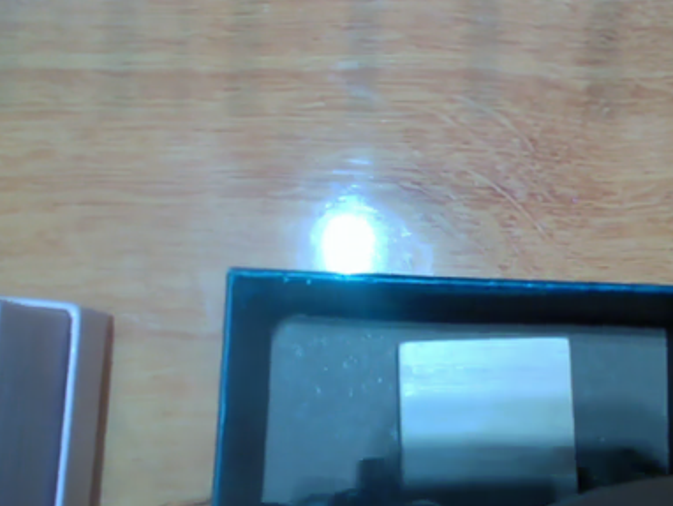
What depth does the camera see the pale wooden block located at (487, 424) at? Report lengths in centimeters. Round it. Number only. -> 23
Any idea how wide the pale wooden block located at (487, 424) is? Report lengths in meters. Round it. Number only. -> 0.05
